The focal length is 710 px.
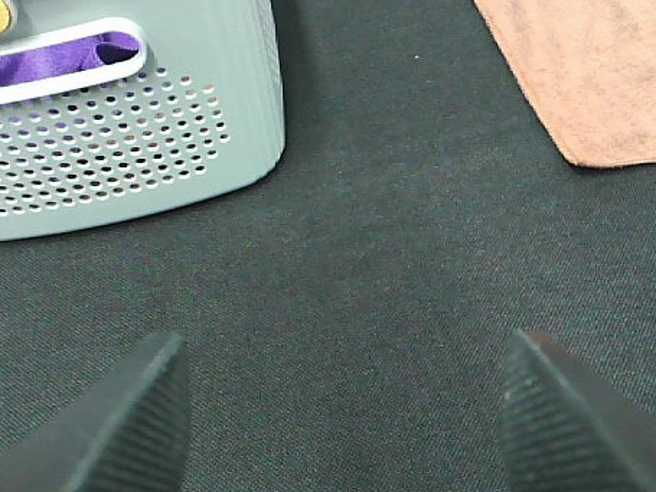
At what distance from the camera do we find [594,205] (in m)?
0.434

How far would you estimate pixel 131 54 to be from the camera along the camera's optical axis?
1.225 feet

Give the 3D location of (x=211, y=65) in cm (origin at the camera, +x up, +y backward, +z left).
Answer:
(9.9, -38.6, 6.4)

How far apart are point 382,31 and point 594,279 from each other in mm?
265

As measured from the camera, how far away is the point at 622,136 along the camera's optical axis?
0.463m

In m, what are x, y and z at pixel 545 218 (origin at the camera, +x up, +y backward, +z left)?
(0.017, -0.432, -0.133)

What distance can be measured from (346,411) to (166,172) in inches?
7.13

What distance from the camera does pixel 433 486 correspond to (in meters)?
0.349

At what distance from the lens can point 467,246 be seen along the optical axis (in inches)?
16.81

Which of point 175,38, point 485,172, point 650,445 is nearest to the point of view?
point 650,445

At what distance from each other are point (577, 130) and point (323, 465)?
0.273m

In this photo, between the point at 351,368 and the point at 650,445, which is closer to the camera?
the point at 650,445

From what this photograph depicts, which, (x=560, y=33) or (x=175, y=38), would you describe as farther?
(x=560, y=33)

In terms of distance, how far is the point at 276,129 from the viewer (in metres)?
0.455

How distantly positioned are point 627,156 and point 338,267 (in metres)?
0.201

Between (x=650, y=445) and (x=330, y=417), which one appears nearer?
(x=650, y=445)

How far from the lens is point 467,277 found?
41.4 centimetres

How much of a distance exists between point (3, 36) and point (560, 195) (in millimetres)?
323

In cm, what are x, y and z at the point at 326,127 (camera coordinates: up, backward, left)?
(8.4, -50.0, 0.1)

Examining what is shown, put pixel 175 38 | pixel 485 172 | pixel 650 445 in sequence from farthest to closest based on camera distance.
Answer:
pixel 485 172, pixel 175 38, pixel 650 445

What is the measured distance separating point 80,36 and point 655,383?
1.095ft

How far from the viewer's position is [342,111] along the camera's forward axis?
1.662 feet

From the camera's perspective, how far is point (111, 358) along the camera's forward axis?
1.348 feet
